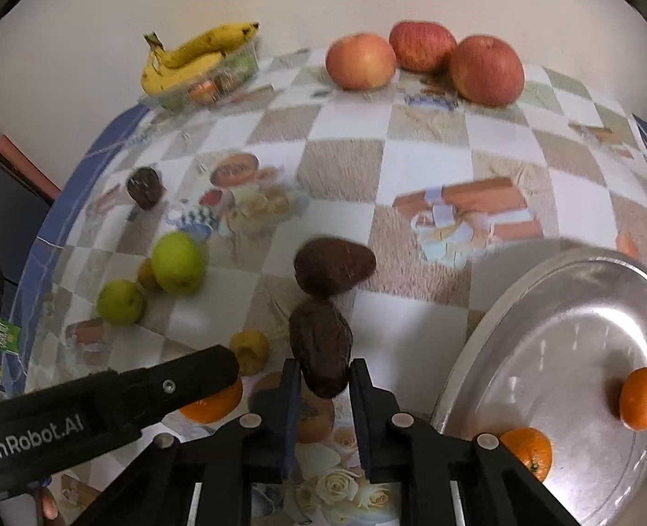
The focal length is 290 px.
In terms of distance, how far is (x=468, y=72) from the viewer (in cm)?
19.4

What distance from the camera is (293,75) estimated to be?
323 millimetres

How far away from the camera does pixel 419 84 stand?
0.837 ft

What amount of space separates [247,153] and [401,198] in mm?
153

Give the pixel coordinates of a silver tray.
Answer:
(568, 360)

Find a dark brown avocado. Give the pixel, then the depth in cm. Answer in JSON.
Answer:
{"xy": [321, 346], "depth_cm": 12.2}

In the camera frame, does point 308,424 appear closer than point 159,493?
No

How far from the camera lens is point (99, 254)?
26.1 cm

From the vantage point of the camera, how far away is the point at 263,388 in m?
0.15

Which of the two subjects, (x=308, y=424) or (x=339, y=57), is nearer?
(x=308, y=424)

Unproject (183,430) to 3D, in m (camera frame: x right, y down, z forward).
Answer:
(-0.095, 0.110, 0.149)

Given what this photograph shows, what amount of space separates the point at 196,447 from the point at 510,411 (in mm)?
150

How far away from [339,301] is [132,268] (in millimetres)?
207

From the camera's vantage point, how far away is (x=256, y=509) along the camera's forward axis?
0.386ft

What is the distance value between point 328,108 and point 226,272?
0.604 ft

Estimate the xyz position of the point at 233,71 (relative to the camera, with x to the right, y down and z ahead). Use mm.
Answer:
(-121, -270, 315)

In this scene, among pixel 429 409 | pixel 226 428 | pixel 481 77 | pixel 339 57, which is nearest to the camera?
pixel 226 428

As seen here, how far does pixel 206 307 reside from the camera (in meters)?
0.19

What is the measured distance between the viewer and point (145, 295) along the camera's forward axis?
210 mm
